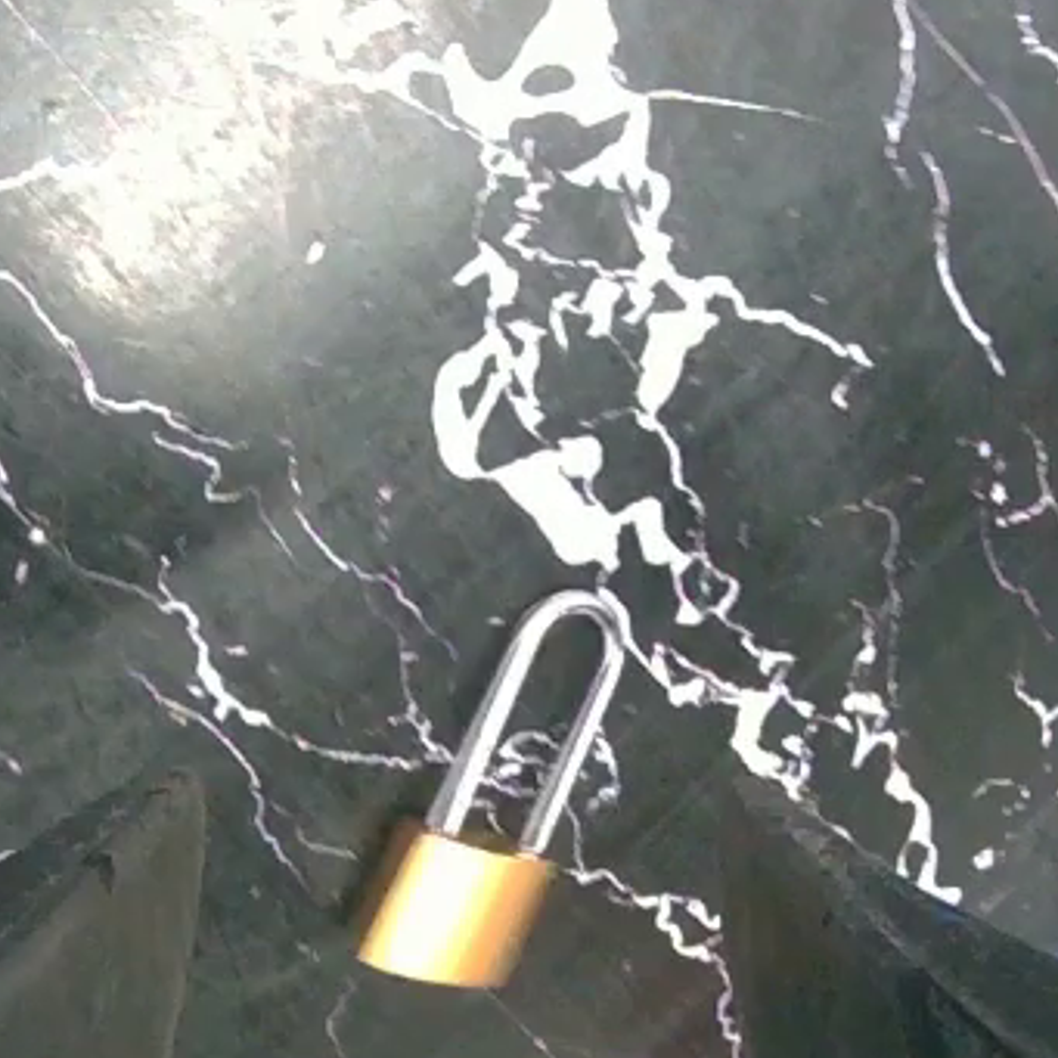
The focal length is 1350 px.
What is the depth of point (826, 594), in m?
0.270
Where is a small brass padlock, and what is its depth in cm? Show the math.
Location: (454, 907)
Edge pixels: (428, 983), (565, 593)
Apparent size = √((565 − 428)² + (983 − 593)²) = 413 px
Real size ≈ 7.6 cm
Distance from the camera = focal length × real size ÷ apparent size = 1350 × 7.6 ÷ 413 = 24.8 cm
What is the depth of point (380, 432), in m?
0.203
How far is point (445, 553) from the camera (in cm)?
21.9
